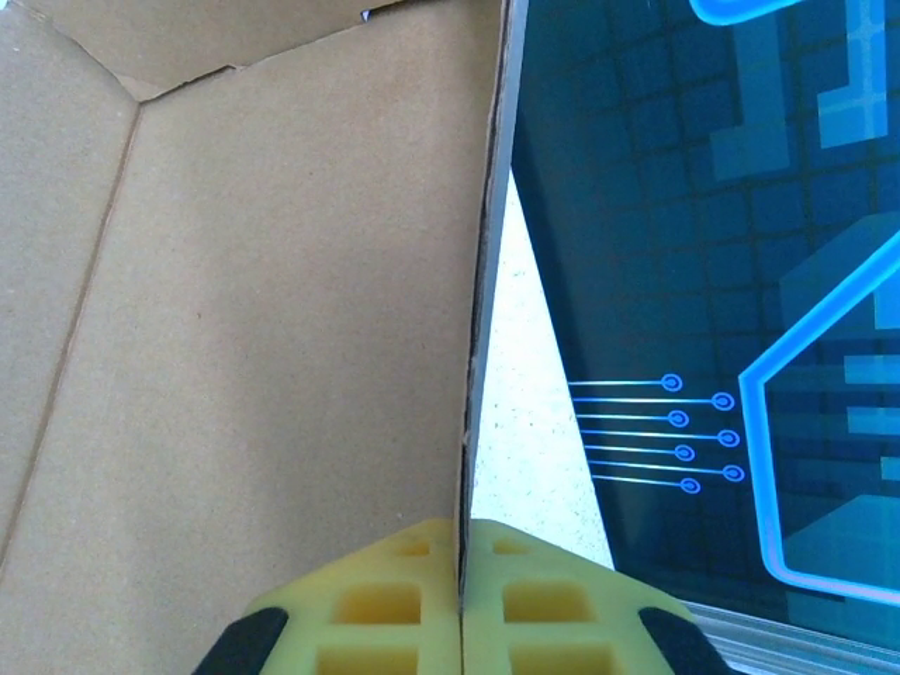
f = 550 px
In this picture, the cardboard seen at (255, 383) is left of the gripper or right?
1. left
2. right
1
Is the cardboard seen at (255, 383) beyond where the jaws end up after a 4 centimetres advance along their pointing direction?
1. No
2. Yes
2
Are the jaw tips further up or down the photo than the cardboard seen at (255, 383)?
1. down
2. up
1
